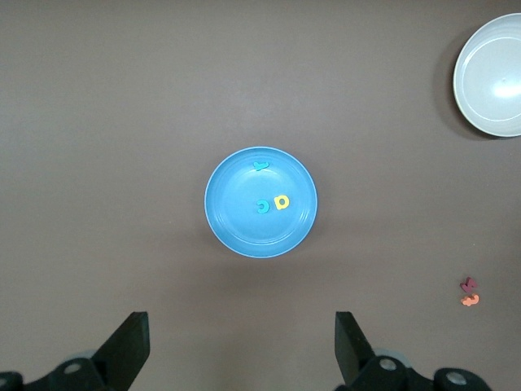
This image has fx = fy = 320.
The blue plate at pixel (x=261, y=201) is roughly 20 centimetres across.
